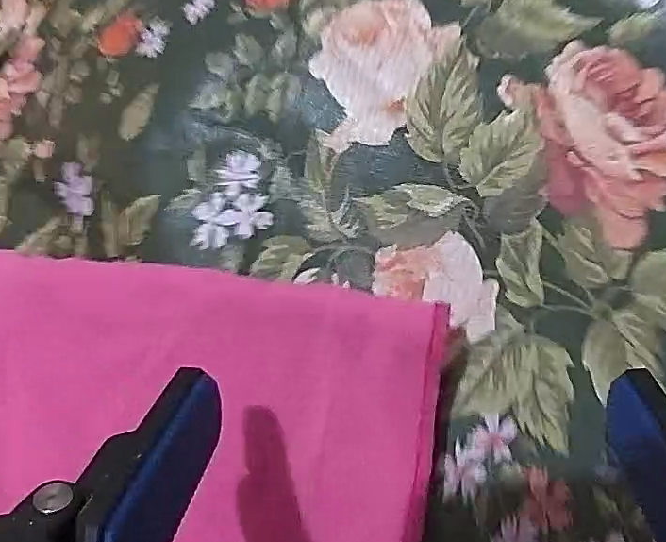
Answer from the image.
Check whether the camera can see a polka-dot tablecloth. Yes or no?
no
What's the z-distance of the floral bedspread near (524, 96) from the camera?
approximately 15.5 cm
